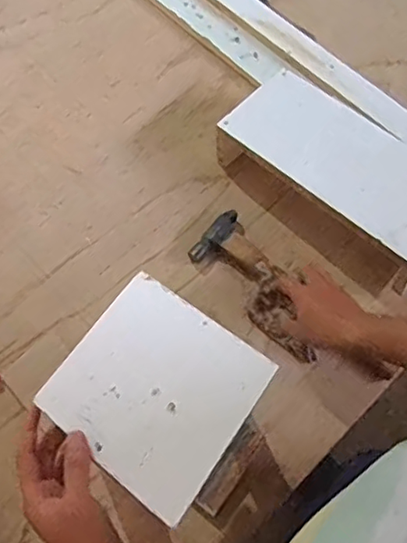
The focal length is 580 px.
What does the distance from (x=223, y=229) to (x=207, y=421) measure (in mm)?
343

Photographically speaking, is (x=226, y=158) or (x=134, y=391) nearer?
(x=134, y=391)

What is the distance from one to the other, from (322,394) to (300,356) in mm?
53

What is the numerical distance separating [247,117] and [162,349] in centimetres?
39.6

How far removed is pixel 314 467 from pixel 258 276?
0.245m

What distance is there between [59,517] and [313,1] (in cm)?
91.1

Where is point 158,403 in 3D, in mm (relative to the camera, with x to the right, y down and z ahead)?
(-39, 114, 516)

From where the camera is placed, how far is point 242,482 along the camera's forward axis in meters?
0.702

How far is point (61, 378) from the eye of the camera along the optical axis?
51.7 cm

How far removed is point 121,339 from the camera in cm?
53.4

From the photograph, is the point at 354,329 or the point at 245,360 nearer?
the point at 245,360

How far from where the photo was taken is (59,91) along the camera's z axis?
0.919m

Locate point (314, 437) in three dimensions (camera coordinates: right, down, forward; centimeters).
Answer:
(13.5, 20.0, 72.4)

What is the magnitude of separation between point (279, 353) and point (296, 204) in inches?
8.41

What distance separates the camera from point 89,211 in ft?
2.745

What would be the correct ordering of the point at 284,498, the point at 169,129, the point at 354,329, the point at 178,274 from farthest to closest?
the point at 169,129
the point at 178,274
the point at 284,498
the point at 354,329

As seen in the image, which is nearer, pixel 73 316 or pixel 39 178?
pixel 73 316

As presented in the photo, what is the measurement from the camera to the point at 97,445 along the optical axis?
1.646 ft

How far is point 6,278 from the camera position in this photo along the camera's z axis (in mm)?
792

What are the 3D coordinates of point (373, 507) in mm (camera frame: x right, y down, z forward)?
(125, 172, 443)

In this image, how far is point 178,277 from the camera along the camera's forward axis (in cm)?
80.7

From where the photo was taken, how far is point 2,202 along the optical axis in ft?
2.764

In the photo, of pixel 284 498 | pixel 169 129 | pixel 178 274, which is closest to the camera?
pixel 284 498
